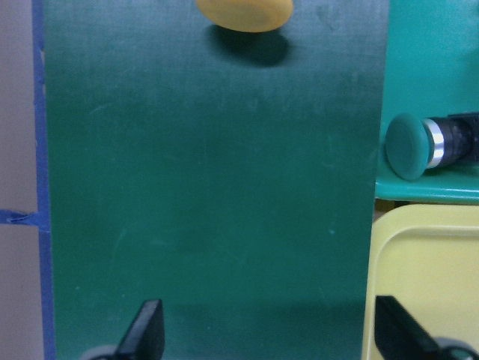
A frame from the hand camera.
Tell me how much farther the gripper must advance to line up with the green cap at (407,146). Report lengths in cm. 4.6 centimeters
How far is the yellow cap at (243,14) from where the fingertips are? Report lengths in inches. 4.9 inches
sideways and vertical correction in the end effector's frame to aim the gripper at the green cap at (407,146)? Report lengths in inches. Right 3.3 inches and up 2.8 inches
